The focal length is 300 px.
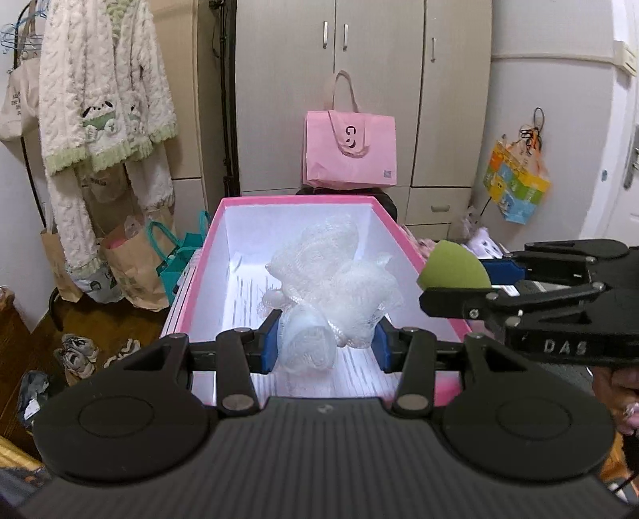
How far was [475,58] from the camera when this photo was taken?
3.118ft

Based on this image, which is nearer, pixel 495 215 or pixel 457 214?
pixel 495 215

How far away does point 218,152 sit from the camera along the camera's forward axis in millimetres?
1242

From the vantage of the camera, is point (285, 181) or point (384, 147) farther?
point (285, 181)

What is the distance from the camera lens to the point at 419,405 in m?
0.06

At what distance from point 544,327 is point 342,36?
109.0 centimetres

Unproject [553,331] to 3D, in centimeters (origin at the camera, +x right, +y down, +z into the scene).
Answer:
(9.2, 3.4, 8.9)

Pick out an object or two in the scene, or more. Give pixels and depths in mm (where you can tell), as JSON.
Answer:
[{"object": "mesh puff", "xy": [331, 279]}, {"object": "pink box", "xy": [393, 227], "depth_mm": 332}]

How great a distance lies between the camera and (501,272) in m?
0.18

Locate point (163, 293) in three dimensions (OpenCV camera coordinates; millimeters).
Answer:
(-589, 173, 983)

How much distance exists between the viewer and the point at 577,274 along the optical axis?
5.46 inches

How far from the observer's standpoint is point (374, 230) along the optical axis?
1.281ft

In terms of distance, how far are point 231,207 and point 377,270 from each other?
0.28m

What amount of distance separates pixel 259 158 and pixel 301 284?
3.299 feet

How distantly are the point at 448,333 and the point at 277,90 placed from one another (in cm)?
98.0

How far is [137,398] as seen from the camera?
0.174 feet

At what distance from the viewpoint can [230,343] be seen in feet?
0.31

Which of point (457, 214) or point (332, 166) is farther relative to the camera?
point (457, 214)
